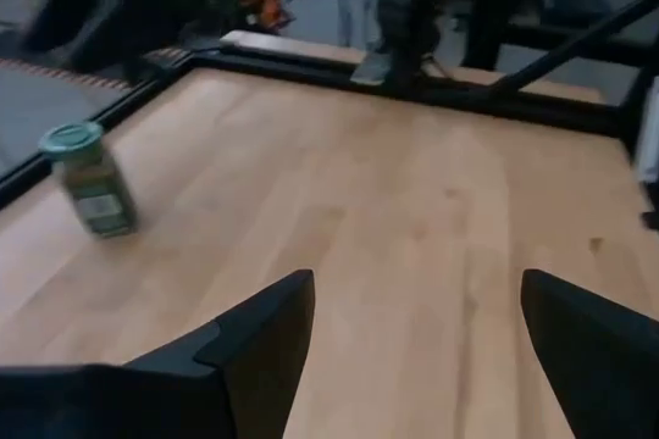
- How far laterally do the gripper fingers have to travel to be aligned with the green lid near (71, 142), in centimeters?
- That's 27.4cm left.
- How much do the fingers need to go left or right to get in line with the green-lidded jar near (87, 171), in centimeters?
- Roughly 27.1cm left for the green-lidded jar near (87, 171).
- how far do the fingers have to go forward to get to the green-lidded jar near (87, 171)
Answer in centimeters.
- Looks like 24.6cm.
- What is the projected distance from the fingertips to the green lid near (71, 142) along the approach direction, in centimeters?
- Looks like 24.0cm.
